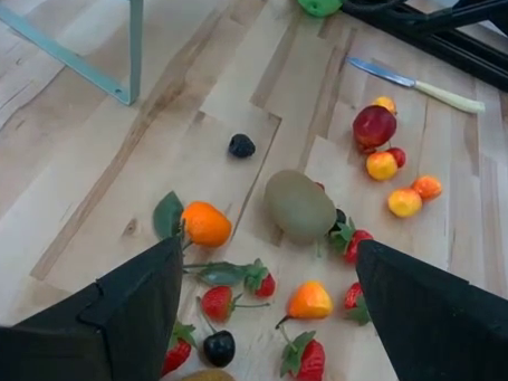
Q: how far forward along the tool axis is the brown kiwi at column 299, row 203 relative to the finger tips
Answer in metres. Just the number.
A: 0.200
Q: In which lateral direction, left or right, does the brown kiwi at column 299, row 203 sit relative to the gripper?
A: right
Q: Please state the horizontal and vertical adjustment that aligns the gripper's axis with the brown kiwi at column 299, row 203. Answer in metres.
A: 0.043 to the right, 0.065 down
